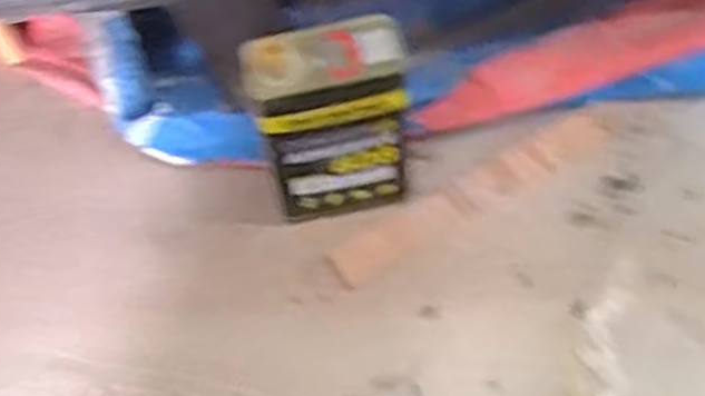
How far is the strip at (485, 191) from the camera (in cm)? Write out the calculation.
Edges: (334, 273), (604, 117)
True size ≈ 39.1 cm
Size in the image = √((604 − 334)² + (273 − 117)²) = 312 px
Focal length ≈ 880 px
Depth = focal length × true size ÷ size in the image = 880 × 39.1 ÷ 312 = 110.3 cm
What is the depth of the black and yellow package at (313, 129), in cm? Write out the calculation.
Edges: (325, 23), (325, 216)
True size ≈ 22.9 cm
Size in the image = 216 − 23 = 193 px
Depth = focal length × true size ÷ size in the image = 880 × 22.9 ÷ 193 = 104.4 cm
